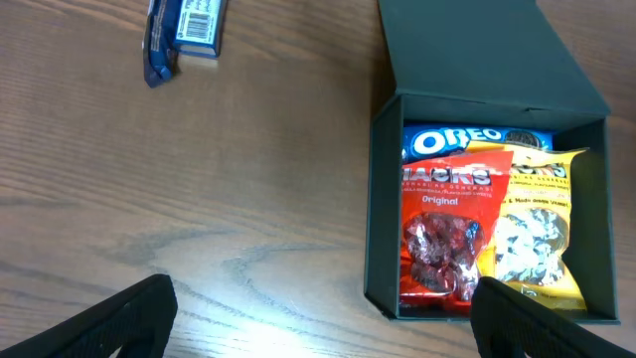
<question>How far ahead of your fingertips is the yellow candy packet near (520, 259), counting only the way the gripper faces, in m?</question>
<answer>0.161 meters</answer>
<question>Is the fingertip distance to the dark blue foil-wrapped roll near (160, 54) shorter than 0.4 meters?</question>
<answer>Yep</answer>
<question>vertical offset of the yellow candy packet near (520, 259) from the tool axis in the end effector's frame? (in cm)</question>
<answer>Down 12.3 centimeters</answer>
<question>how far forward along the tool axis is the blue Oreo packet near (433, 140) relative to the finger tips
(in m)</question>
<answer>0.217 meters</answer>
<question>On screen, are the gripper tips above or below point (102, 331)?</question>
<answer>Above</answer>
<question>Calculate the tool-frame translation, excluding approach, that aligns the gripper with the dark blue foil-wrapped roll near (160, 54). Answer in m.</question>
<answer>Left 0.149 meters; up 0.046 meters</answer>
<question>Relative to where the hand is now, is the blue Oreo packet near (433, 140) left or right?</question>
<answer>Right</answer>
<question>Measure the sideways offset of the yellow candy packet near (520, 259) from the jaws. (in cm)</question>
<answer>Right 18.4 centimeters</answer>
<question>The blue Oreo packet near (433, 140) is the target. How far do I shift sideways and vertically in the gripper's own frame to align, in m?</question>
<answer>Right 0.106 meters; down 0.028 meters</answer>
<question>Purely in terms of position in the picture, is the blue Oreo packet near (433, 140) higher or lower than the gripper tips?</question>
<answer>Higher</answer>
